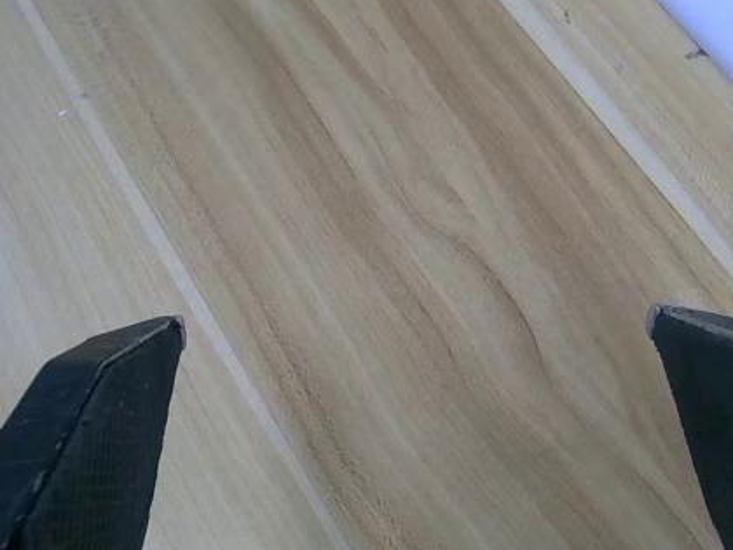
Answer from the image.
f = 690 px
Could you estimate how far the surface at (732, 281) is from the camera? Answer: 8.5 in or so.
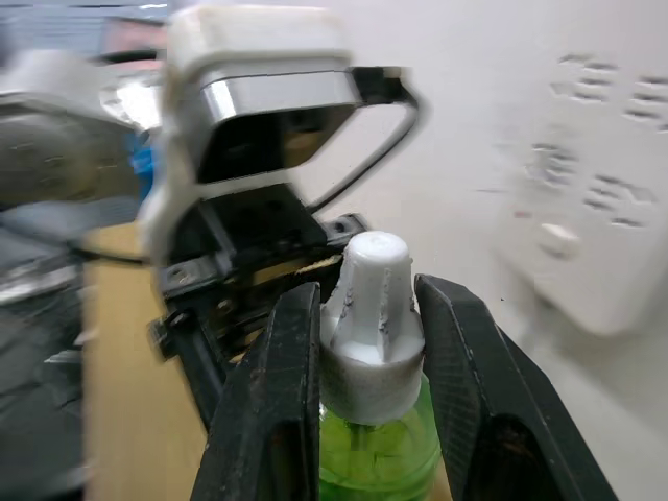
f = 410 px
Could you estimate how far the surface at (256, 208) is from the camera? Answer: 5.5 in or so.
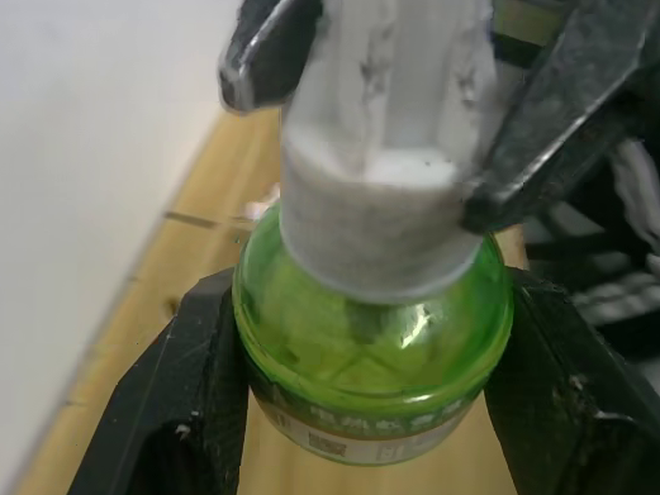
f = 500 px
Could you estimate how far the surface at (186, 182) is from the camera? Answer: 18.1 in or so.
